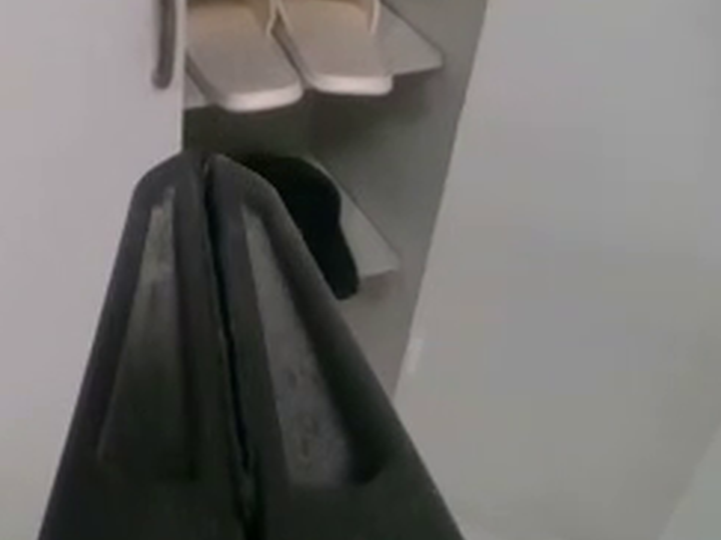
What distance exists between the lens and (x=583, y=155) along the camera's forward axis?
2.472ft

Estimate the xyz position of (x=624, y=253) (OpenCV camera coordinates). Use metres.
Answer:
(0.188, -0.014, 0.785)

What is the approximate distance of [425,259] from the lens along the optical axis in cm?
85.0

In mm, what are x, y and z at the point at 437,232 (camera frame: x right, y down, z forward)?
(59, -31, 829)

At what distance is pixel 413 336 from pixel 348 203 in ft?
0.48

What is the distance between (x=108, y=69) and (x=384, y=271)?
0.39 m

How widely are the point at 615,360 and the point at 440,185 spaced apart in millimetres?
194

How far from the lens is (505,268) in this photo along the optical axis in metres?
0.82

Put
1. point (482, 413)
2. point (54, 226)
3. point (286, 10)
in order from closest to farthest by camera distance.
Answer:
point (54, 226), point (286, 10), point (482, 413)

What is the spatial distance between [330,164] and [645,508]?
410 mm

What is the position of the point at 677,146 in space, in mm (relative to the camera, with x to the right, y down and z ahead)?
(210, -86, 729)

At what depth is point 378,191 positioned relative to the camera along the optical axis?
90.8 cm

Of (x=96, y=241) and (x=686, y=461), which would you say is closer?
(x=96, y=241)

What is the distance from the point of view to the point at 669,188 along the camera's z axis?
74.7cm

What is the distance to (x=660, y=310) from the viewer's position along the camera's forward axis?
2.631 feet

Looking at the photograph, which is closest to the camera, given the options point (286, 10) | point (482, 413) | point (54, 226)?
point (54, 226)

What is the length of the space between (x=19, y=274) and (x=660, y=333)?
485 millimetres

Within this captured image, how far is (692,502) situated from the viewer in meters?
1.21

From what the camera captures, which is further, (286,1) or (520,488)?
(520,488)

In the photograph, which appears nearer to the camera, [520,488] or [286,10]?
[286,10]

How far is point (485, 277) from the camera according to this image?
837 mm

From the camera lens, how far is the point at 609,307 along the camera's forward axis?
81.4 cm

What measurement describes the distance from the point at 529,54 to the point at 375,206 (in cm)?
24.0
